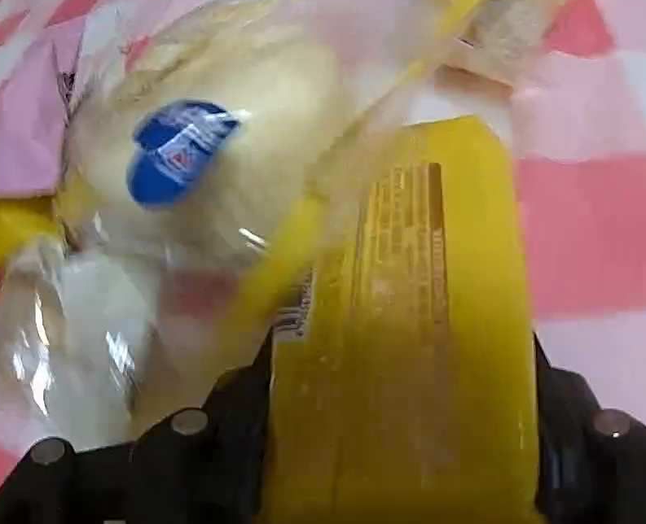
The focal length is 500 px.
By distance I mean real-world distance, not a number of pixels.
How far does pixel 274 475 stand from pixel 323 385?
0.061ft

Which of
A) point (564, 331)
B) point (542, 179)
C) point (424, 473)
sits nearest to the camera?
point (424, 473)

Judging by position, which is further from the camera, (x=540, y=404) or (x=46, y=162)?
(x=46, y=162)

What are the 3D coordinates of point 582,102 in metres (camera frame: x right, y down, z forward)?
(0.094, -0.058, 0.160)

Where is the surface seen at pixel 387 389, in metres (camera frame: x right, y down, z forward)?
(0.011, 0.022, 0.084)

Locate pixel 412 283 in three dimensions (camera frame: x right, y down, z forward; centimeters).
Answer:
(1.7, 0.4, 9.4)

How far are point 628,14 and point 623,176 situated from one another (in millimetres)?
102

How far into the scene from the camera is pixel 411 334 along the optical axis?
8.9 centimetres

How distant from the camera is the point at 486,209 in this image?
0.100 meters

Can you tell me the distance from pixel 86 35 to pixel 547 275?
0.316 metres

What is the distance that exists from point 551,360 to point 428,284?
5.4 centimetres

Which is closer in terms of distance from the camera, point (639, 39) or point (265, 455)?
point (265, 455)

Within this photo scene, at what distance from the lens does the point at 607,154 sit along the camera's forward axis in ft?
0.479

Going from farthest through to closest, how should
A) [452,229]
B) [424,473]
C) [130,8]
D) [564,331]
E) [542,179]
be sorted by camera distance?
[130,8] > [542,179] > [564,331] > [452,229] > [424,473]

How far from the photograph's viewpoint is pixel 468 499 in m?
0.070

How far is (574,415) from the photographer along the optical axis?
3.04 inches

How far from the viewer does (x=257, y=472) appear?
0.262 feet

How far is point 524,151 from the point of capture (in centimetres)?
15.5

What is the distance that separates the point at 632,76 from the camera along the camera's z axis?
15.9 centimetres

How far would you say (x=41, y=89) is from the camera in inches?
6.18

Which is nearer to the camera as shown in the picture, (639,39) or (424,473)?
(424,473)

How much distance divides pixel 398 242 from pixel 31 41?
368 millimetres
